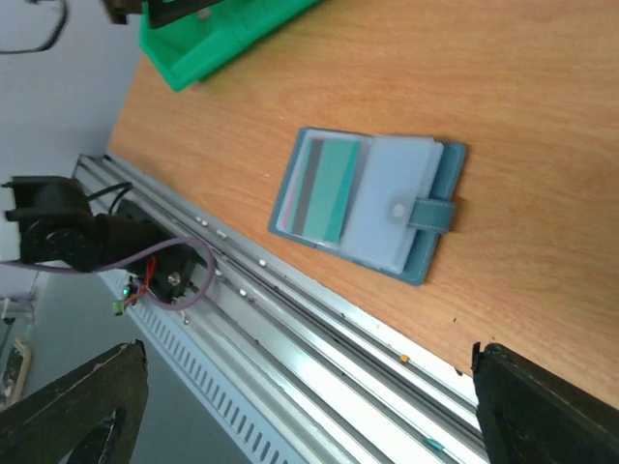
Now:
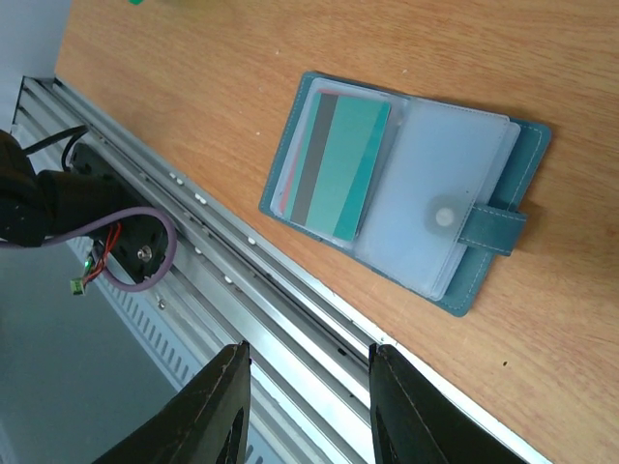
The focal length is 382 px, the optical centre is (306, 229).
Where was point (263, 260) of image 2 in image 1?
[271, 275]
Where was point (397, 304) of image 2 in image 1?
[373, 288]
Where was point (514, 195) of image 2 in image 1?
[445, 192]
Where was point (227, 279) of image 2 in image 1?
[242, 292]
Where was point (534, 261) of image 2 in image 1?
[466, 239]
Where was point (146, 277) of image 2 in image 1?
[174, 298]
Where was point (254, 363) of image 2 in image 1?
[264, 359]
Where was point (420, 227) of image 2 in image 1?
[383, 221]
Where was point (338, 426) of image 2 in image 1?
[333, 400]
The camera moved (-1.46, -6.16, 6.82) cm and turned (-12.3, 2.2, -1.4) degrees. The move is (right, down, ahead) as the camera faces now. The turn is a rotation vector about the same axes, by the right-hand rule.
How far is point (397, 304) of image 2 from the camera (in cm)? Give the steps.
Match in image 1: (373, 288)
Lens distortion: small
Corrected for the turn = (373, 288) rotated by (12.3, -2.2, 1.4) degrees = (357, 207)
Parallax in y = 207 - 304 = -97 px
Pixels from centre = 207 - 229 = -22 px
Depth = (focal length * move down - pixels from centre * move ahead) / parallax = (382 * (-6.16) - (-22) * 6.82) / (-97) = (-2353.12 - (-150.04)) / (-97) = -2203.08 / (-97) = 22.7 cm
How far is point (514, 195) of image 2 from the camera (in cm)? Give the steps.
Match in image 1: (445, 192)
Lens distortion: small
Corrected for the turn = (445, 192) rotated by (12.3, -2.2, 1.4) degrees = (436, 111)
Parallax in y = 111 - 195 = -84 px
Pixels from centre = 111 - 229 = -118 px
Depth = (focal length * move down - pixels from centre * move ahead) / parallax = (382 * (-6.16) - (-118) * 6.82) / (-84) = (-2353.12 - (-804.76)) / (-84) = -1548.36 / (-84) = 18.4 cm
